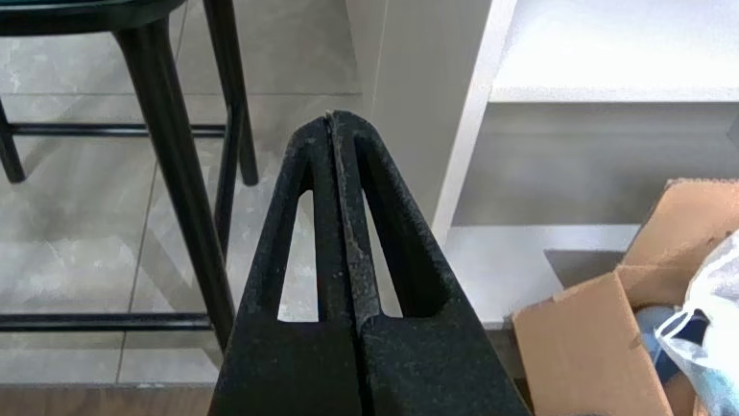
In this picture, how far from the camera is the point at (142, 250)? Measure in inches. 36.9 in
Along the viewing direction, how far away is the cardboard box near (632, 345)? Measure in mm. 657 mm
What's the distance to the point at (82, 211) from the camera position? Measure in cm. 97.0 cm
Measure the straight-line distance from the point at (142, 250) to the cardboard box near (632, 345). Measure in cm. 67.2 cm
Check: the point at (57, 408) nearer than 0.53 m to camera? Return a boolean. False
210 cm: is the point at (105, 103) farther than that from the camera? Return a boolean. False
